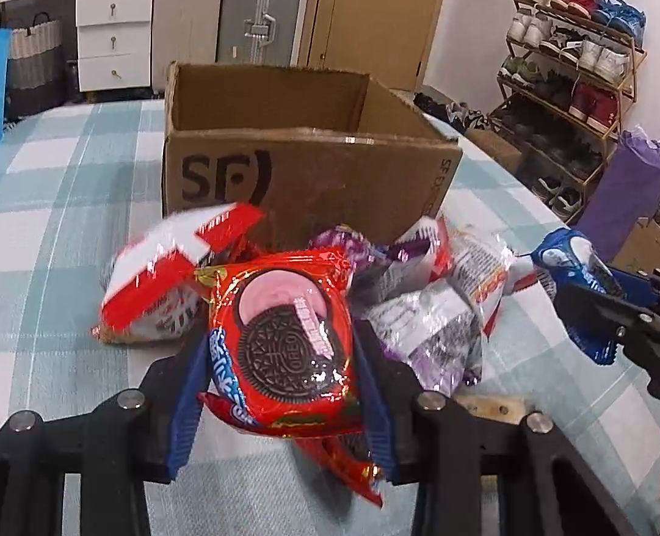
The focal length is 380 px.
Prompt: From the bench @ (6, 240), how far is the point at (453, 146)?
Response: 35.2 centimeters

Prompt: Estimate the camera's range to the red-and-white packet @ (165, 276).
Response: 14.2 centimeters

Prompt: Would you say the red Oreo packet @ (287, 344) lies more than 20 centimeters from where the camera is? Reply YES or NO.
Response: NO

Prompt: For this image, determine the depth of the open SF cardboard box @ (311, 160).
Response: 21.5 centimeters

